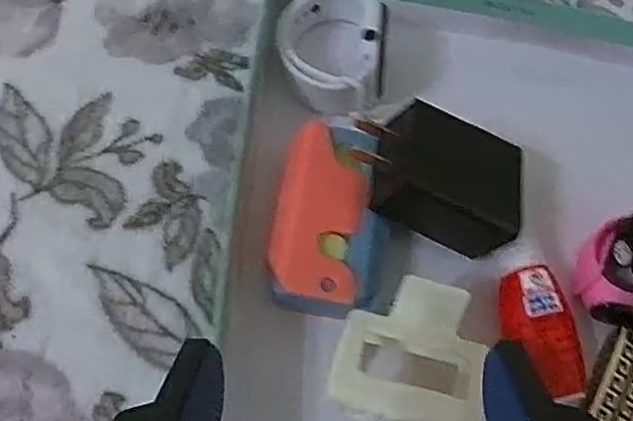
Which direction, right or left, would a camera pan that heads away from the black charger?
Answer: Left.
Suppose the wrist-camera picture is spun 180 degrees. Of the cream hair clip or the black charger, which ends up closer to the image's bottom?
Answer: The black charger.
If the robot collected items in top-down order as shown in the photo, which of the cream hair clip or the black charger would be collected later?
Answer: The cream hair clip.
